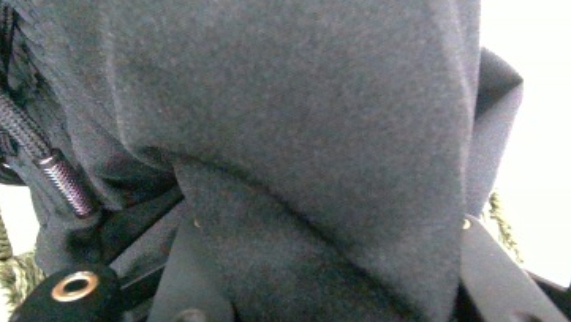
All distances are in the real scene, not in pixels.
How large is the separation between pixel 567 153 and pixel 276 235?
1.189 feet

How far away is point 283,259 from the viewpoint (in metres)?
0.060

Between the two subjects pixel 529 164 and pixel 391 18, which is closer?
pixel 391 18

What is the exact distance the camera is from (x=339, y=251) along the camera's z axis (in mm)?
60

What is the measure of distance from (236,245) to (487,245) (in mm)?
54

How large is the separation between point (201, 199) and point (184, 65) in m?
0.025

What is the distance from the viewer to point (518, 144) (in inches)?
12.06

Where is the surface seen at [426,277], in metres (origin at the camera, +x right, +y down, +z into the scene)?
(0.024, 0.020, 0.058)

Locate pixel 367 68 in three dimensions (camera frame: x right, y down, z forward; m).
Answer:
(0.013, -0.014, 0.054)

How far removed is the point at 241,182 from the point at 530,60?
36.2 centimetres

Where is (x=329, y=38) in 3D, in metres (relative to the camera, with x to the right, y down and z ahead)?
(0.007, -0.019, 0.053)

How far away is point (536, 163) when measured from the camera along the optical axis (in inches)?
12.09

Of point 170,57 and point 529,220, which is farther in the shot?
point 529,220

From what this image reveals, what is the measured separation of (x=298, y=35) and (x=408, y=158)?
2.7cm

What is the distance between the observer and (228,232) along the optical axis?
6.4cm

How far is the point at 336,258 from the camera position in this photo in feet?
0.196

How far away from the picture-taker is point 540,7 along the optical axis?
12.82 inches

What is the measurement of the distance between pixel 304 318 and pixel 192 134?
0.037 m

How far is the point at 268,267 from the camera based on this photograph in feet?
0.198

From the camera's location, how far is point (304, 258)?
0.060 m

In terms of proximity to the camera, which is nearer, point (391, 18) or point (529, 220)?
point (391, 18)
